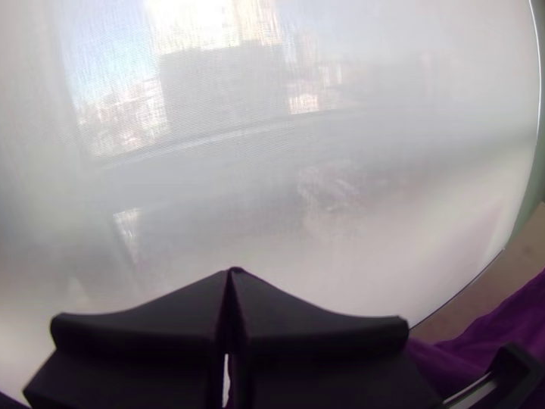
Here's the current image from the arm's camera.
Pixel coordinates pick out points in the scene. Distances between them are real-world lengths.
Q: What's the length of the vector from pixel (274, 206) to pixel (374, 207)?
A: 13.9 centimetres
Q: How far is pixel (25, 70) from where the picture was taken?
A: 12.1 centimetres
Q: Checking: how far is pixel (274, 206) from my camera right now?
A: 26.7 centimetres
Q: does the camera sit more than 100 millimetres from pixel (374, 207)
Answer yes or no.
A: Yes
